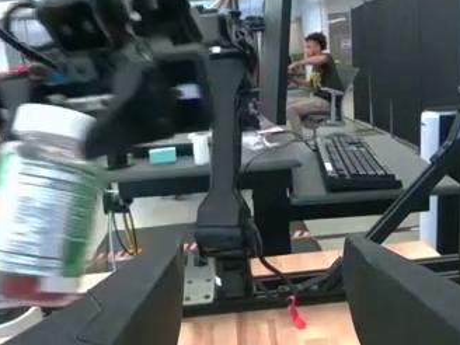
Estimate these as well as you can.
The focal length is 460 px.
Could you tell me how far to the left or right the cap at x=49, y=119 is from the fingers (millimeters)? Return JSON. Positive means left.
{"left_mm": 113}
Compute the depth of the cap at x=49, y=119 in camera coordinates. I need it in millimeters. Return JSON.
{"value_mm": 266}
